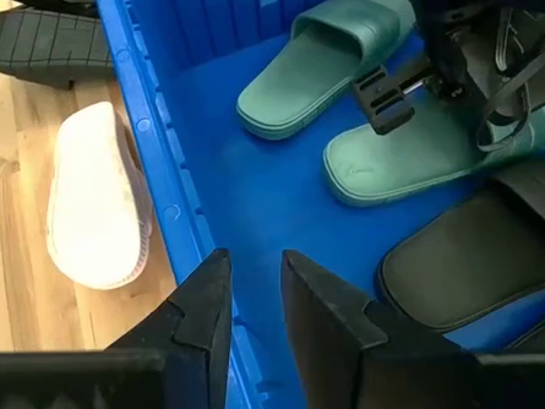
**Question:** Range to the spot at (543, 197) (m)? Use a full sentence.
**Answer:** Seen from the camera, the spot at (543, 197) lies at a depth of 0.350 m.

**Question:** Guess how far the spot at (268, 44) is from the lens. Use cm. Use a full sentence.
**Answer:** The z-distance from the camera to the spot at (268, 44) is 51.2 cm.

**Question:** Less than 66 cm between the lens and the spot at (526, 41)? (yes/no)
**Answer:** Yes

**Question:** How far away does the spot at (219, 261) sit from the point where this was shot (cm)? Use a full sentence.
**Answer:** The camera sees the spot at (219, 261) at a depth of 9.5 cm.

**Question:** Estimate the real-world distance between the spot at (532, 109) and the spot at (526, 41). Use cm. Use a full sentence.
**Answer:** A straight line from the spot at (532, 109) to the spot at (526, 41) would be 4.3 cm long.

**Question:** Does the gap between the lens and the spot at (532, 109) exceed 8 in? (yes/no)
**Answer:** Yes

